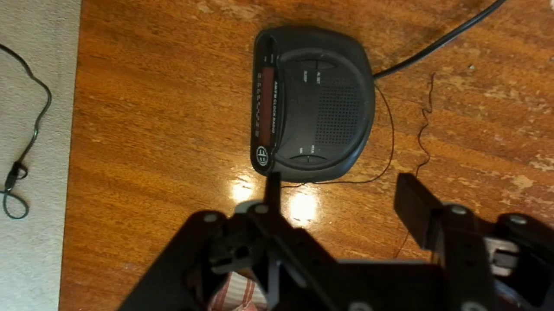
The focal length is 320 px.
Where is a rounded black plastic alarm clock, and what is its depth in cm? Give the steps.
Location: (303, 108)
Edges: (311, 182), (315, 27)
Size in the image = √((315 - 311)² + (182 - 27)²) = 155 px
True size ≈ 13.5 cm
Distance = focal length · true size / size in the image = 320 · 13.5 / 155 = 27.9 cm
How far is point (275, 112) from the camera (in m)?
0.274
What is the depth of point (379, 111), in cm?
31.0
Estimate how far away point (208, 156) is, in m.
0.331
